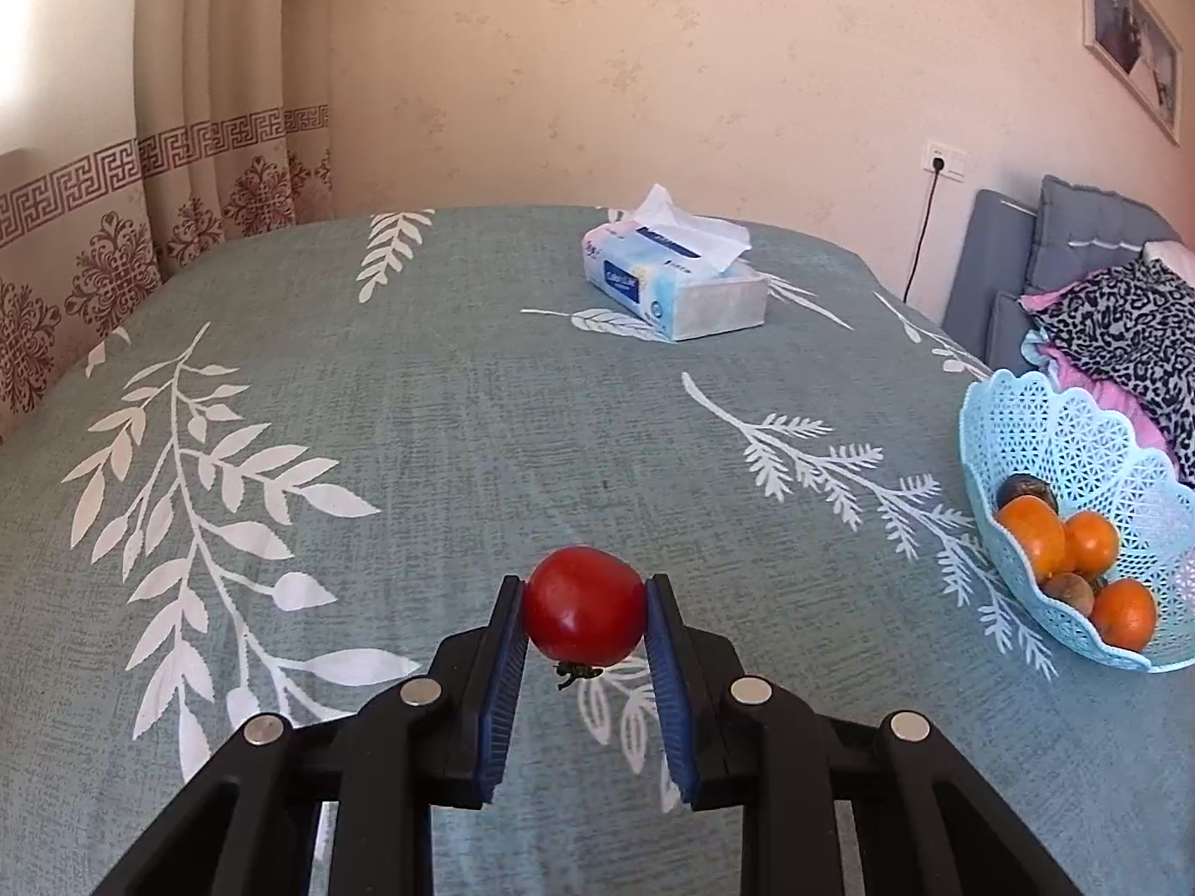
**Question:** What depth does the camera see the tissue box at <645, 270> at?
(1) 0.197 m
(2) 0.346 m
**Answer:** 2

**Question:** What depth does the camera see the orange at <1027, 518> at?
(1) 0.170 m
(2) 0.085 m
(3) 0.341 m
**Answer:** 1

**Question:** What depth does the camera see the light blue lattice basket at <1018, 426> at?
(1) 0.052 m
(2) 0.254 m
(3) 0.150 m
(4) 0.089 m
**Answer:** 2

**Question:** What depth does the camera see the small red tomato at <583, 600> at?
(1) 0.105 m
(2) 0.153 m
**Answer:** 1

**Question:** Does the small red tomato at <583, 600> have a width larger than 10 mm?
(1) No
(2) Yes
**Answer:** 2

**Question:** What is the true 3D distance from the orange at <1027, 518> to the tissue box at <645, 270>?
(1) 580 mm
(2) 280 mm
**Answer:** 2

